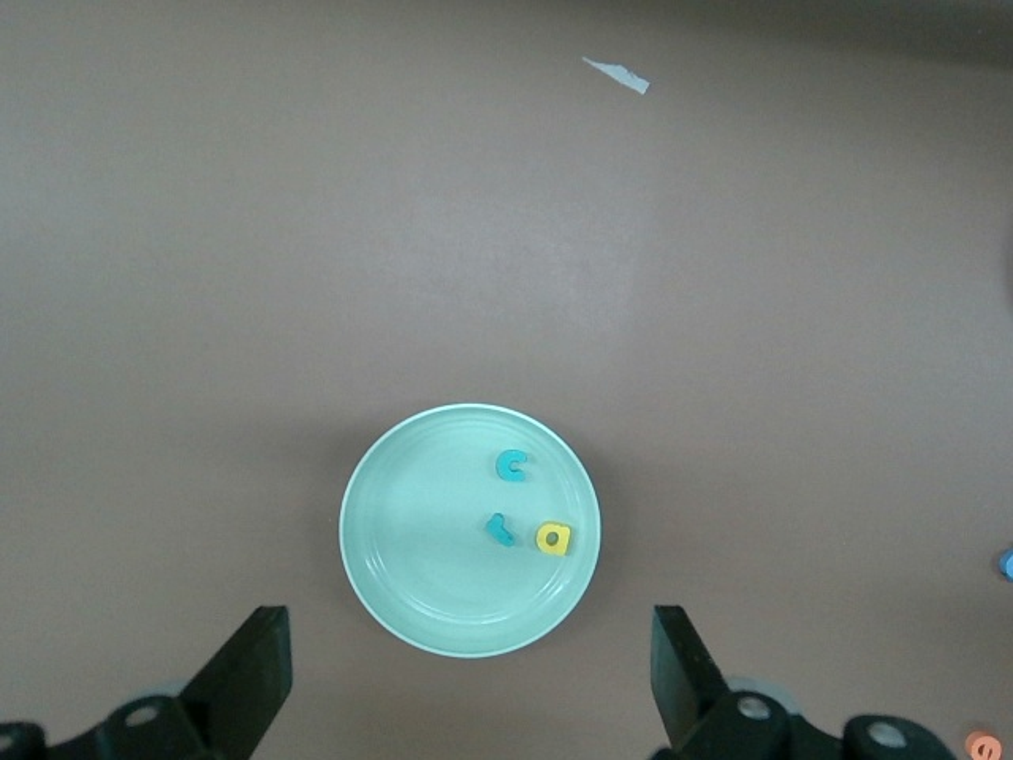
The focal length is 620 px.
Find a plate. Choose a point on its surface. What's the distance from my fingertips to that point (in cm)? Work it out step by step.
Where the fingertips would meet: pixel (472, 619), depth ~ 16.4 cm
Plate: pixel (469, 526), depth ~ 48.7 cm
Forward = object depth - fingertip depth = 48.7 - 16.4 = 32.3 cm
Right of the fingertips ~ -2.3 cm
Down from the fingertips ~ 4.8 cm
Distance = sqrt(forward**2 + right**2 + down**2) = sqrt(32.3**2 + (-2.3)**2 + 4.8**2) = 32.7 cm
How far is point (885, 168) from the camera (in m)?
0.48
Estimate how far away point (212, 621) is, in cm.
49.2
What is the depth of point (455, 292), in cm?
47.6
